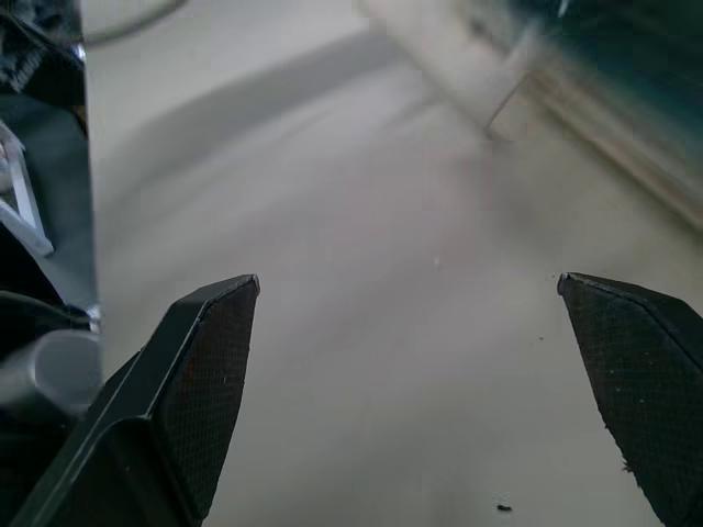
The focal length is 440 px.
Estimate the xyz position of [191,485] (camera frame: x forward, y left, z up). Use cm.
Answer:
(6.5, 2.3, -3.4)

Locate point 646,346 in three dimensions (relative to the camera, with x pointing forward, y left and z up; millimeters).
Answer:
(73, -51, -14)

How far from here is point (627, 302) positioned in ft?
0.258

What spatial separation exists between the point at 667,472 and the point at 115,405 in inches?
3.26

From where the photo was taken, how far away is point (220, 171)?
1.045 ft

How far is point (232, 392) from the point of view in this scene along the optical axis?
8.2 centimetres

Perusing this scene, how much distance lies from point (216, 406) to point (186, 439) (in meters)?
0.011

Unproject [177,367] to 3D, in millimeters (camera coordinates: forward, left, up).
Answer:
(64, 25, -15)

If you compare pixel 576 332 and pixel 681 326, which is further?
pixel 576 332

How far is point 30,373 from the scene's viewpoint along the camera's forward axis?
41.3 cm

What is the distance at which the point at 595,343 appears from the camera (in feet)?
0.290

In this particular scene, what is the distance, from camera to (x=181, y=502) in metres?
0.065

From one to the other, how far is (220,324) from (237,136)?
0.290 m

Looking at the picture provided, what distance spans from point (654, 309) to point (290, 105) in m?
0.325

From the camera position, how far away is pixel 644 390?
2.87 inches

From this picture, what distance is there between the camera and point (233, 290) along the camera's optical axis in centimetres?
8.8

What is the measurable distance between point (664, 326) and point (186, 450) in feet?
0.255

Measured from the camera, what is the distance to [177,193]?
0.314m
